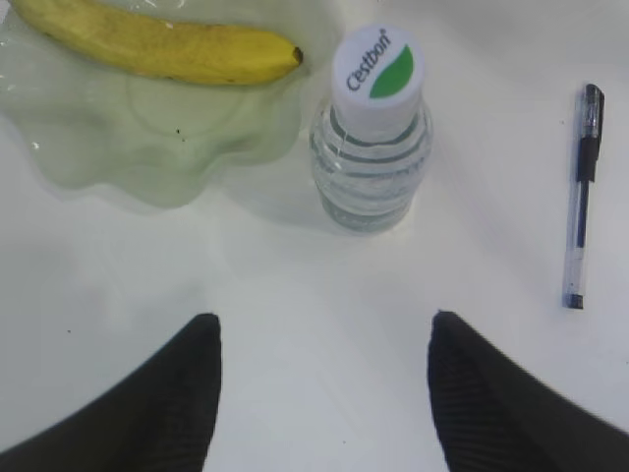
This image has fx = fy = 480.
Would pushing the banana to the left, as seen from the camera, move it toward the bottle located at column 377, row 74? no
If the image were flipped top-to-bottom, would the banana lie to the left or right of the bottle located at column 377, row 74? left
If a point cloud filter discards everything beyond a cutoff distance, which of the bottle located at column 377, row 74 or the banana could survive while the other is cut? the bottle
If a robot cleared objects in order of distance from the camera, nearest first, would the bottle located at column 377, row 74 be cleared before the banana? yes
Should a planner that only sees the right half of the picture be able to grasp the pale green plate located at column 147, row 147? no
